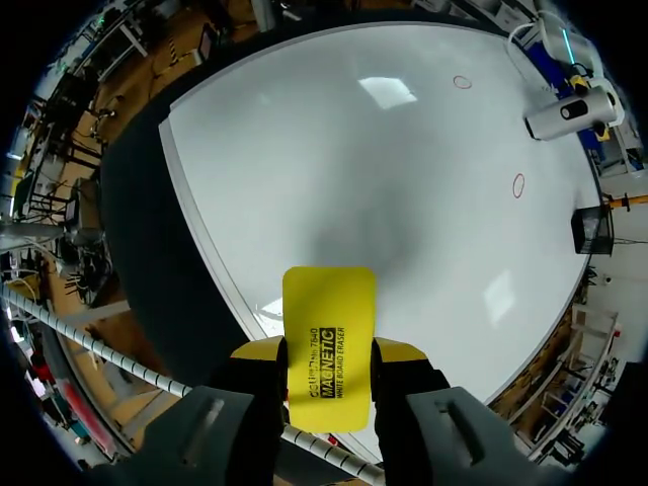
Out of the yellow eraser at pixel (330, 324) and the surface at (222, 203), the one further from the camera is the surface at (222, 203).
